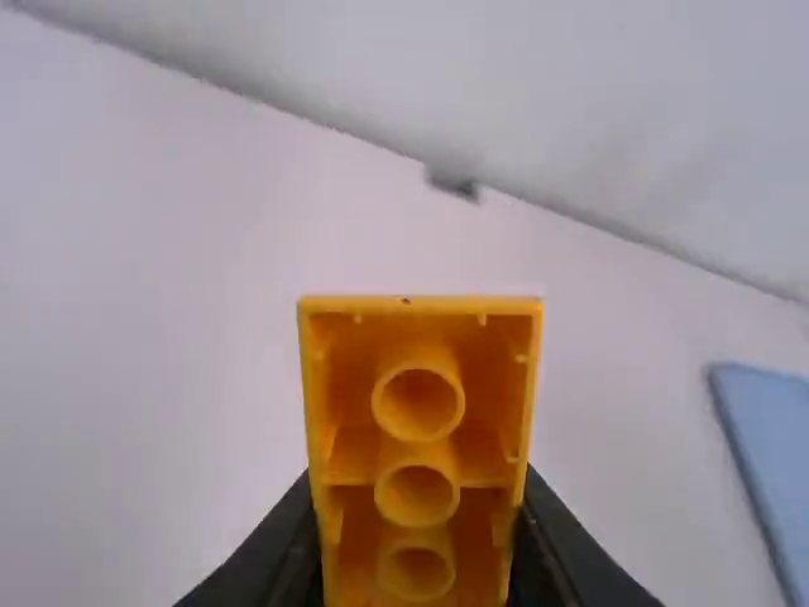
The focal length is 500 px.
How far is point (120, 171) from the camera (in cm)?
33.0
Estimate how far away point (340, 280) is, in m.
0.38
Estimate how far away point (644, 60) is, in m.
0.43
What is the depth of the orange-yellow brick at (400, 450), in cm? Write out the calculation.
Physical size ≈ 3.3 cm
Edges: (307, 450), (529, 450)
Size in pixels = 529 - 307 = 222 px
Depth = focal length · physical size / size in pixels = 500 · 3.3 / 222 = 7.4 cm
